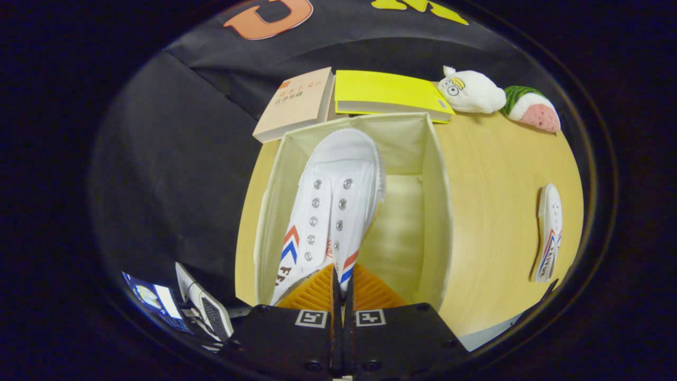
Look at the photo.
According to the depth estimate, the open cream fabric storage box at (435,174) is 174 millimetres from the camera.
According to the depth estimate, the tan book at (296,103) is 309 millimetres from the camera.
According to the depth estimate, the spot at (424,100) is 288 millimetres from the camera.
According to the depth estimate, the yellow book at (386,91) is 287 millimetres from the camera.
